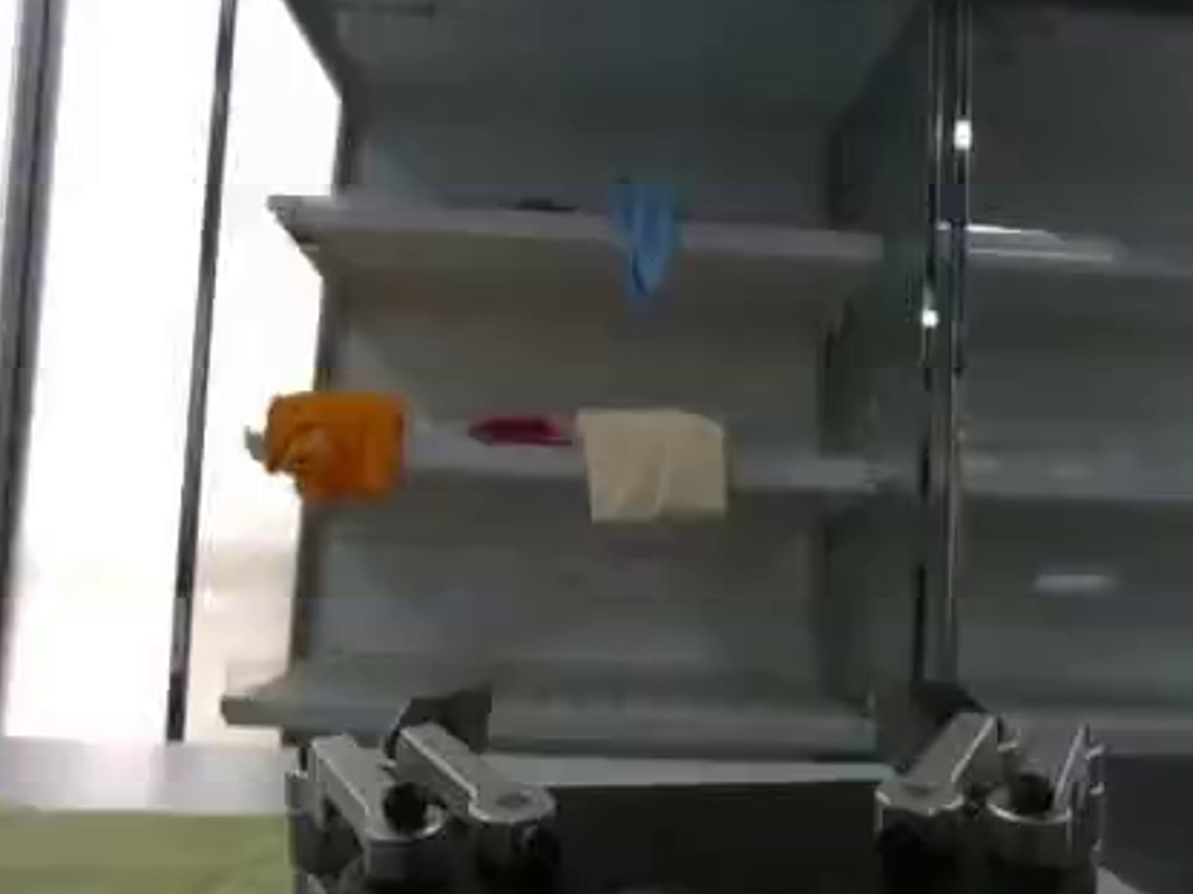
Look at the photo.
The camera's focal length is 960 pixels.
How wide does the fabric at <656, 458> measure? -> From the image, the width of the fabric at <656, 458> is estimated at 19.1 cm.
